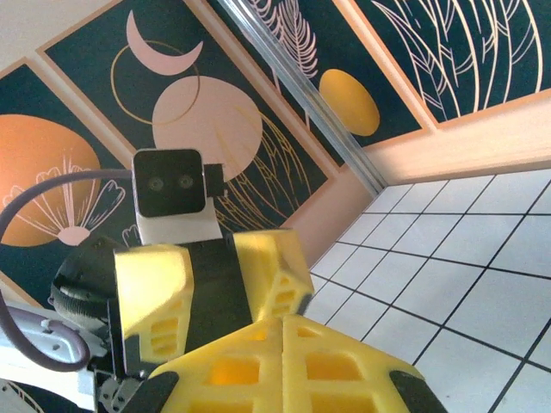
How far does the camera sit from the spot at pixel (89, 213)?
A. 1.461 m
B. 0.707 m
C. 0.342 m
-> B. 0.707 m
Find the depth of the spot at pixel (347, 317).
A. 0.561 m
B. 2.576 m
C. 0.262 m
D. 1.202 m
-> A. 0.561 m
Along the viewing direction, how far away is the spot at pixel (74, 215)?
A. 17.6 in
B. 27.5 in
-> B. 27.5 in
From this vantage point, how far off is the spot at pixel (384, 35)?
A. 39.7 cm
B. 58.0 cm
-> B. 58.0 cm
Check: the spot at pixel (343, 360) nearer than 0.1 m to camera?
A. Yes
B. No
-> A. Yes
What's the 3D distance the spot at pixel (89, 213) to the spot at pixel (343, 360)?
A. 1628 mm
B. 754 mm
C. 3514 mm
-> B. 754 mm
